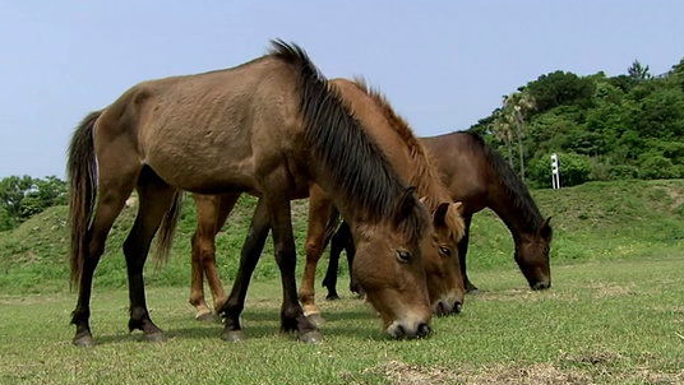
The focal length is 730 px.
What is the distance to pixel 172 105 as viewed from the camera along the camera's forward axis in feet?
21.9

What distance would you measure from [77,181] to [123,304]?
5.90 meters

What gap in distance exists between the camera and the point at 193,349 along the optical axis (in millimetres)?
5481

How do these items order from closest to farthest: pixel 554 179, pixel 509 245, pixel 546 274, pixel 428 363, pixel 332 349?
pixel 428 363 < pixel 332 349 < pixel 546 274 < pixel 509 245 < pixel 554 179

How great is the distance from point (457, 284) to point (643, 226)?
18846mm

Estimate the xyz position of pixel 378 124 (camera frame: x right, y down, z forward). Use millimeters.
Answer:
(316, -593, 6373)

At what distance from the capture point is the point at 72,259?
6.95m

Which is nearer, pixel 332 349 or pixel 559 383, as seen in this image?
pixel 559 383

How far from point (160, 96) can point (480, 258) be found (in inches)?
549

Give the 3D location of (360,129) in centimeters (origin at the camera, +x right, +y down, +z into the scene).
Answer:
(15, -50, 583)

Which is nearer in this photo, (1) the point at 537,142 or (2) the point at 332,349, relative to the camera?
(2) the point at 332,349

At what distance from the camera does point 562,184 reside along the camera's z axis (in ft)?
157

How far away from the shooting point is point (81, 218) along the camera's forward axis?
7.09 m

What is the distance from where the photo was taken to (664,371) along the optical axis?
3.66m

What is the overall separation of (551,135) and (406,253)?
179ft

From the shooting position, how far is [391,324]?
206 inches

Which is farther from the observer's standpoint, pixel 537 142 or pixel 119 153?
pixel 537 142

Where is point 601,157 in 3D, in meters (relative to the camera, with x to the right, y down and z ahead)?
(17.46, -2.36, 49.46)

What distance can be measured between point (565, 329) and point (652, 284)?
4.60m

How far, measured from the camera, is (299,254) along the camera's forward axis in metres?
19.8

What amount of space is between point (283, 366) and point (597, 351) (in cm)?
181

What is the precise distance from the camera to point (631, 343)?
4.52 m

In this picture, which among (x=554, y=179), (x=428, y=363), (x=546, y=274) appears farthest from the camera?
(x=554, y=179)
